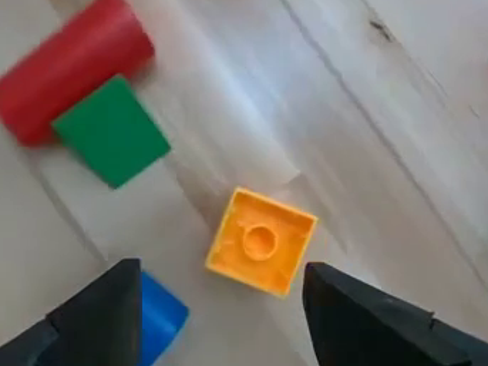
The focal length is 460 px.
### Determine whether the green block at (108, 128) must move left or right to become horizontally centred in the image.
right

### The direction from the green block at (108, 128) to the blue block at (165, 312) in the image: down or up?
down

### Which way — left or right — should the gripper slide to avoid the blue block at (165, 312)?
right

